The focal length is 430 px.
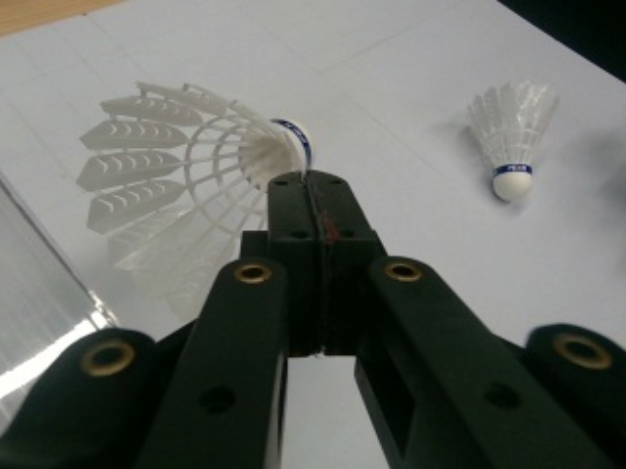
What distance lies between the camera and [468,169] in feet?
1.109

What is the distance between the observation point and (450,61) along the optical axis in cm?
41.2

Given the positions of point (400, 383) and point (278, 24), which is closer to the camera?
point (400, 383)

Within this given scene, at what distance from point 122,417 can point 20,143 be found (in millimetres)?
268

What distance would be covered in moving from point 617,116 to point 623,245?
161 millimetres

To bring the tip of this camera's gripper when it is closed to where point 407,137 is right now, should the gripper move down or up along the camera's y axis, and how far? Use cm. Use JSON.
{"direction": "up", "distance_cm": 7.2}

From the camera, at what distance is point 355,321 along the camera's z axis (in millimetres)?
90

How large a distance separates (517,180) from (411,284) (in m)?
0.268

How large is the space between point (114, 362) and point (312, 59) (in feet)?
1.142

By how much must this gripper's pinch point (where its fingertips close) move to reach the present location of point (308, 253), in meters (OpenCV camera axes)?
(0.002, 0.008, -0.018)

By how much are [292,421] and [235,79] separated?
0.249 m

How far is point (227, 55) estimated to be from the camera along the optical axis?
0.339 metres

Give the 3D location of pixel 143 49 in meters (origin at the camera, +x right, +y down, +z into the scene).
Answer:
(-0.131, -0.143, 0.319)

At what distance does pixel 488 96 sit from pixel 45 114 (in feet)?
1.017

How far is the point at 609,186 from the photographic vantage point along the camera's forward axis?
368mm

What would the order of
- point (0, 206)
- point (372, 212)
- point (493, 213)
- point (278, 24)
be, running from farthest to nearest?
point (278, 24) → point (493, 213) → point (372, 212) → point (0, 206)

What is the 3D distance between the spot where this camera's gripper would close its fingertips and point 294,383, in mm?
138

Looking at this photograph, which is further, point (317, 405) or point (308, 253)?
point (317, 405)

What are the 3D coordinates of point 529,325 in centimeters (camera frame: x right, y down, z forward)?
(13.5, 5.7, 27.5)

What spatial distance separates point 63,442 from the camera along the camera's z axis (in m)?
0.046

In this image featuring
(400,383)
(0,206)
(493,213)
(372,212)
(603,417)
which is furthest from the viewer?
(493,213)

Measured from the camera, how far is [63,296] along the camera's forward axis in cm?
21.0

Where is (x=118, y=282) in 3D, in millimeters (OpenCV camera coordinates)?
(-105, 26, 222)

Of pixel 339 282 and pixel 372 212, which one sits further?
pixel 372 212

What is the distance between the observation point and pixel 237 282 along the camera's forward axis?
0.077 metres

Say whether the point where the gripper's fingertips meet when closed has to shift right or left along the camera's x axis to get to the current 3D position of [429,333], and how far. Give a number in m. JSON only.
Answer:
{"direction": "right", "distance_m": 0.021}

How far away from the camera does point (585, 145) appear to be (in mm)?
389
